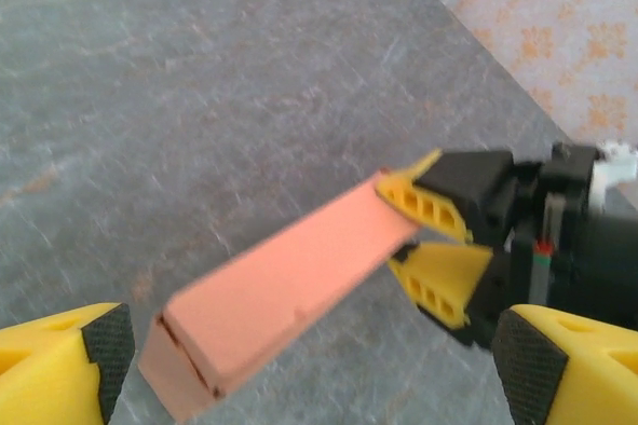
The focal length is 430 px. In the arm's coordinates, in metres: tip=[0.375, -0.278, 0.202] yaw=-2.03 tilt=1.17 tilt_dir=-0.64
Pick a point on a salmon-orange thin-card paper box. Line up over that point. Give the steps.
Salmon-orange thin-card paper box: at (226, 325)
Where the gripper would land: (228, 399)
Offset right in the image ~ -0.005 m
Offset up in the image ~ 0.024 m
Image right, in the arm's axes = (cos(yaw), sin(yaw)) = (cos(-2.03), sin(-2.03)) = (-0.443, -0.896)
Image up, in the arm's axes = (-sin(yaw), cos(yaw)) = (0.896, -0.443)
Move = offset right * image right + offset up * image up = -0.005 * (-0.443, -0.896) + 0.024 * (0.896, -0.443) = (0.024, -0.006) m
Target = tip + move = (0.375, -0.278) + (0.024, -0.006) = (0.399, -0.284) m
Length of the move = sqrt(0.024**2 + (-0.006)**2) = 0.025 m
Lined up already (within 0.02 m)? 0.025 >= 0.02, so no
